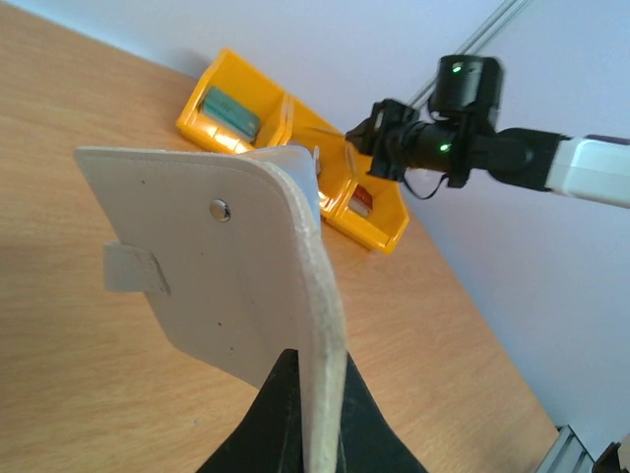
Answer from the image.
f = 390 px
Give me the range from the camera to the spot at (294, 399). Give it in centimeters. The depth is 7.0 centimeters.
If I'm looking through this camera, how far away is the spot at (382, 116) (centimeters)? 49.1 centimeters, roughly.
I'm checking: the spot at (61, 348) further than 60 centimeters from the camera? no
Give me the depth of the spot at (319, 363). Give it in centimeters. Depth: 7.1 centimeters.
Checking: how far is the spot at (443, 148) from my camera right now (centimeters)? Close to 42.2 centimeters.
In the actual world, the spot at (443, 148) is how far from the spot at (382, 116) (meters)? It's about 0.104 meters.
